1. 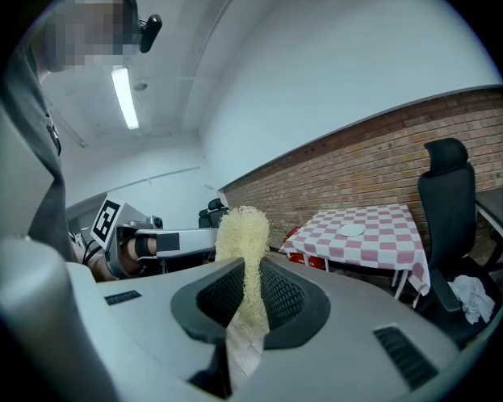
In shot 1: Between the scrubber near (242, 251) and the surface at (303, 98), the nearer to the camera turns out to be the scrubber near (242, 251).
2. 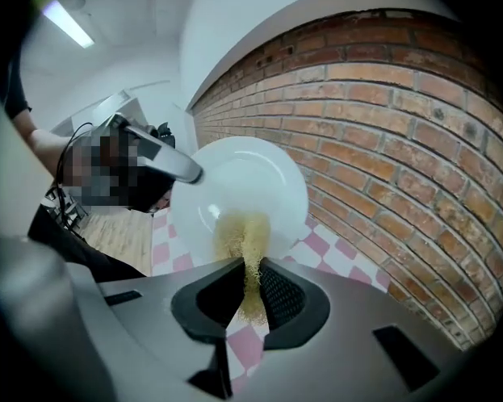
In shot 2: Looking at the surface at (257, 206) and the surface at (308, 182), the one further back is the surface at (308, 182).
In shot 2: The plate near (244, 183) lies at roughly 13cm from the camera.
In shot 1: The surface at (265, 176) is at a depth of 172cm.
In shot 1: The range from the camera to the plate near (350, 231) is 63cm.
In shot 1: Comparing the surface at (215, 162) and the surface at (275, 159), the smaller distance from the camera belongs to the surface at (275, 159).
